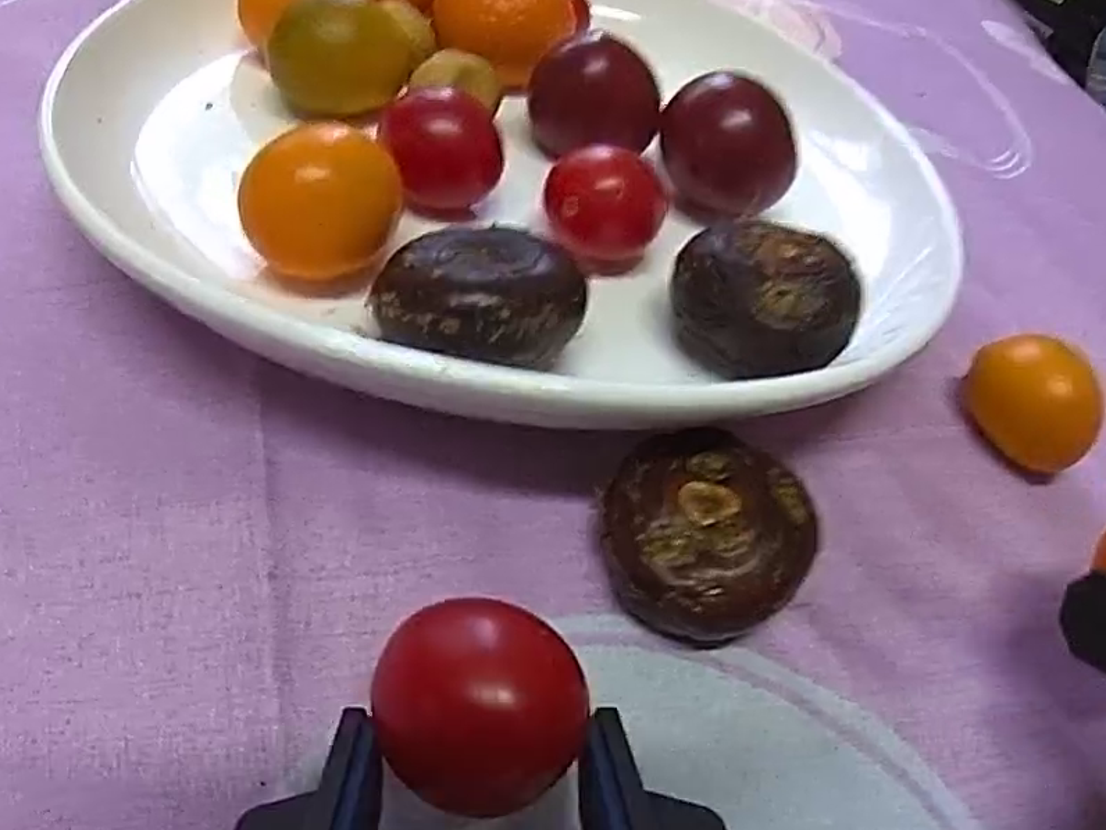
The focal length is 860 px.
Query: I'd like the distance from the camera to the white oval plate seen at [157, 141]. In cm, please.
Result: 21.1 centimetres
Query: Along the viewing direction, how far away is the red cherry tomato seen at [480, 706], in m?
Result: 0.107 metres
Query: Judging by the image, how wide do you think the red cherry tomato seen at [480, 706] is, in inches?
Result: 1.2 inches
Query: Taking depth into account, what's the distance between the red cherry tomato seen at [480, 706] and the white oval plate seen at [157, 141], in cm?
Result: 19.0 centimetres
